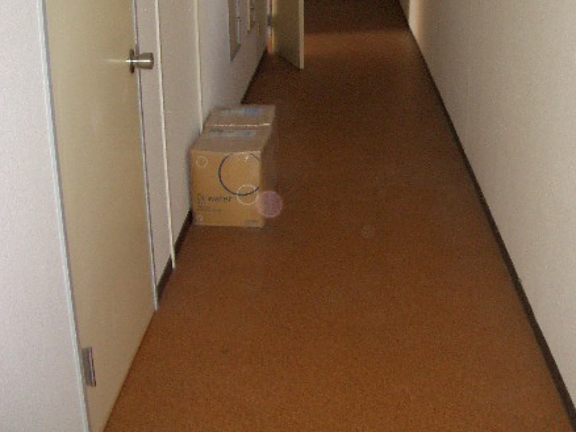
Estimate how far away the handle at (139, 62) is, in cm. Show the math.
Opposite edges: (127, 61), (154, 61)
True size ≈ 8.8 cm
Apparent size = 154 - 127 = 27 px
Focal length ≈ 850 px
Distance from the camera = focal length · true size / apparent size = 850 · 8.8 / 27 = 277.0 cm
